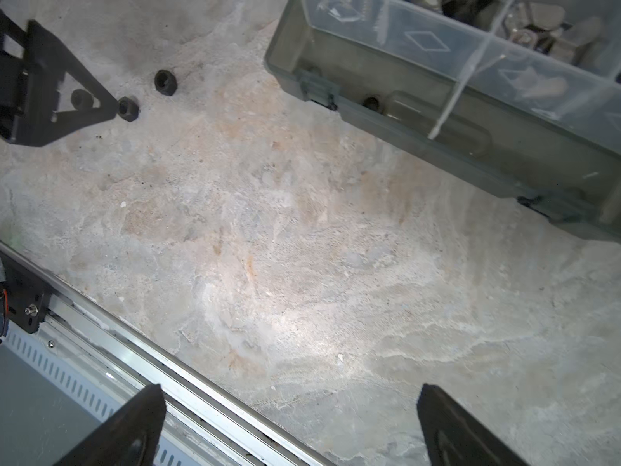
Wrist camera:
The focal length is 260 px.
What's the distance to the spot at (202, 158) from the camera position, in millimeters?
288 mm
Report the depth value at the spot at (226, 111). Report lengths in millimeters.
283 mm
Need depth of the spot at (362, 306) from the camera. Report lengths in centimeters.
25.9 cm
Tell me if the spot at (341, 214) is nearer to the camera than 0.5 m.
yes
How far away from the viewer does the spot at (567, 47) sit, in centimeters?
21.5 cm
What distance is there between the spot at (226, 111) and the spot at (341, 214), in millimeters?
162 mm
